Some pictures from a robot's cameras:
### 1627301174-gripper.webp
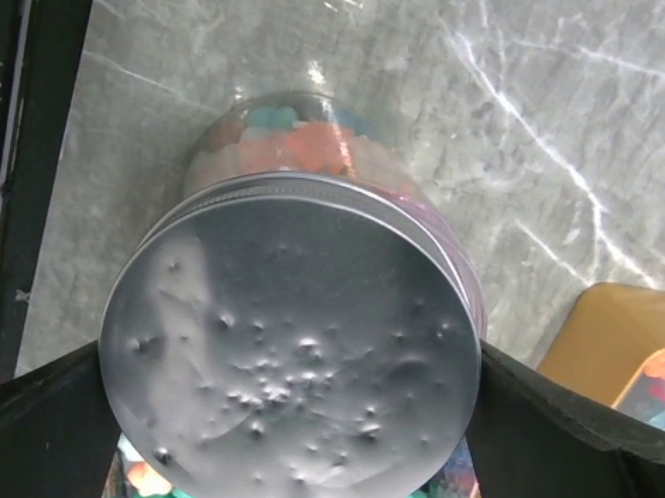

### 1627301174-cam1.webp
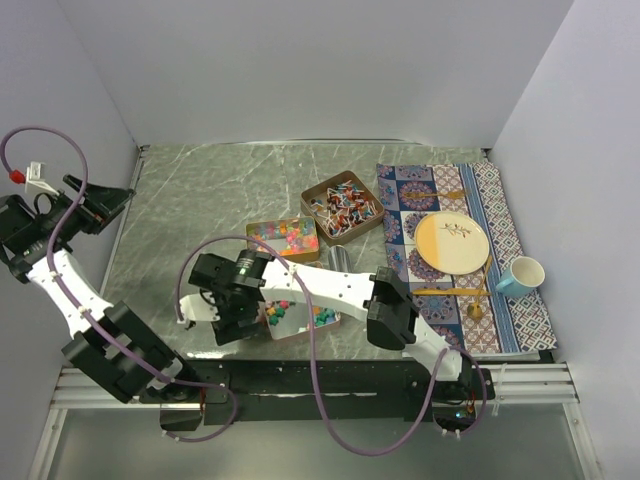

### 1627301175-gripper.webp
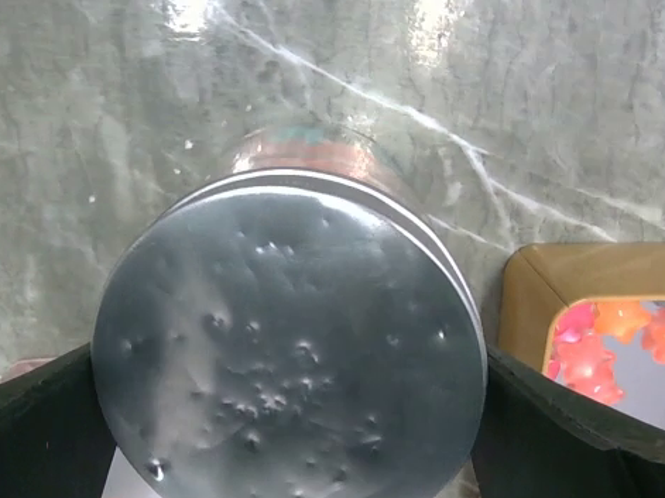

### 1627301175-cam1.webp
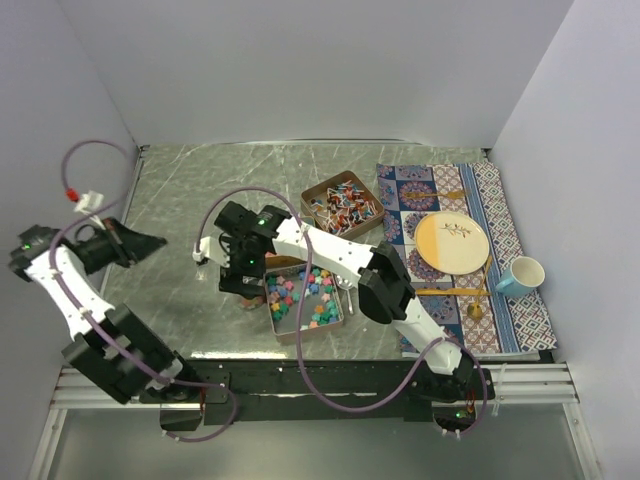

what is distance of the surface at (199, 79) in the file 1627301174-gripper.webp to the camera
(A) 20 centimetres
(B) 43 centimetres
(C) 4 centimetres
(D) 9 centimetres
A

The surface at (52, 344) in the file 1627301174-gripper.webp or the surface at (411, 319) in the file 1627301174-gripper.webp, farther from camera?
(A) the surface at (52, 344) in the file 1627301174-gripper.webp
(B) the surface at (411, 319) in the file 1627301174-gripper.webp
A

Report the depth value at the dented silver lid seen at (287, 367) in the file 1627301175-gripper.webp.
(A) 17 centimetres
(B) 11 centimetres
B

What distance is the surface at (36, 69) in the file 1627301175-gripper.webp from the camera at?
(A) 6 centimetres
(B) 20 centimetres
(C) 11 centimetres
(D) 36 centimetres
B

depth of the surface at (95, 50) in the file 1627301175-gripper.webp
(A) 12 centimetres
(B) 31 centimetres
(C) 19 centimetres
C

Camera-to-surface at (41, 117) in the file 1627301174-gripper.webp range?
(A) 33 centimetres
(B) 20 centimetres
B

